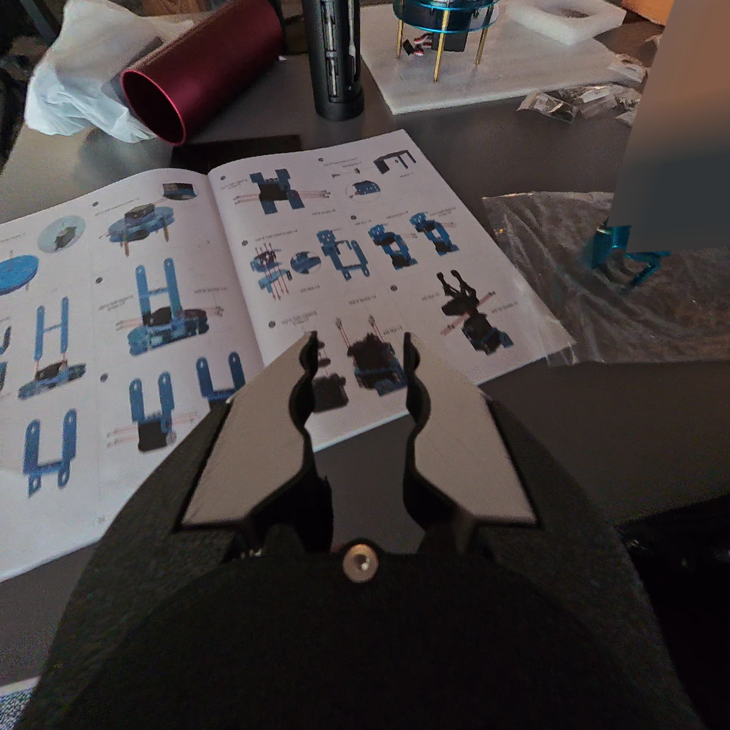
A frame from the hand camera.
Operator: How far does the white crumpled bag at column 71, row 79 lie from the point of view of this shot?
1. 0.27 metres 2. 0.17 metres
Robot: 1.
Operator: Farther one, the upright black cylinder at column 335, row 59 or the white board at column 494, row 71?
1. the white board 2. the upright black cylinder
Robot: 1.
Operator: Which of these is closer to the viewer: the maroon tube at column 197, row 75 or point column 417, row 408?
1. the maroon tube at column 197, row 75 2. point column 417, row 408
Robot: 2.
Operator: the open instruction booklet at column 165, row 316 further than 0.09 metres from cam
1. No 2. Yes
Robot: 2.
